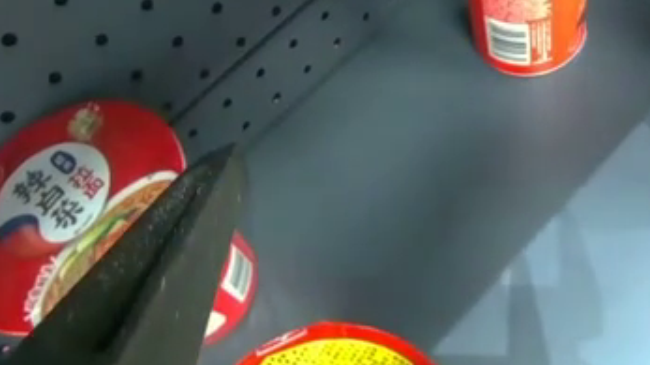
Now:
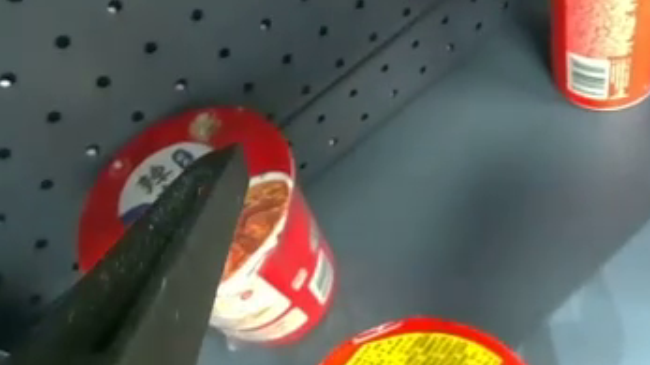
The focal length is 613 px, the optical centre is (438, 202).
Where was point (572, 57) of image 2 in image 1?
[490, 22]
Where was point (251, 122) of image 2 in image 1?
[139, 115]
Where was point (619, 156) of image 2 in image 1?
[545, 124]
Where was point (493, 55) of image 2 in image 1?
[412, 22]
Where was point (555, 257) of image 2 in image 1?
[484, 234]
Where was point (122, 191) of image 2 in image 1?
out of view
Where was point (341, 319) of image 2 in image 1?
[265, 315]
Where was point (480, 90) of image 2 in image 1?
[400, 61]
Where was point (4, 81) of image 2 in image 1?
out of view
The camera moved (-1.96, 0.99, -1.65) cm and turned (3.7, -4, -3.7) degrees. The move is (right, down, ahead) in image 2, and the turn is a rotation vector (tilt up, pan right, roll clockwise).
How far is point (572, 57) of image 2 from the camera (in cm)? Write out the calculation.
Same point in image 1: (490, 22)
Lens distortion: small
Corrected for the turn = (490, 22) rotated by (-3.7, 4, 3.7) degrees = (542, 68)
Parallax in x = 542 - 572 = -30 px
Pixels from centre = 542 - 438 = 104 px
Depth = (focal length * move right - pixels from centre * move ahead) / parallax = (613 * (-1.96) - 104 * (-1.65)) / (-30) = (-1201.48 - (-171.6)) / (-30) = -1029.88 / (-30) = 34.3 cm
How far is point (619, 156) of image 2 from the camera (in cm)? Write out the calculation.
Same point in image 1: (545, 124)
Lens distortion: small
Corrected for the turn = (545, 124) rotated by (-3.7, 4, 3.7) degrees = (593, 172)
Parallax in x = 593 - 619 = -26 px
Pixels from centre = 593 - 438 = 155 px
Depth = (focal length * move right - pixels from centre * move ahead) / parallax = (613 * (-1.96) - 155 * (-1.65)) / (-26) = (-1201.48 - (-255.75)) / (-26) = -945.73 / (-26) = 36.4 cm
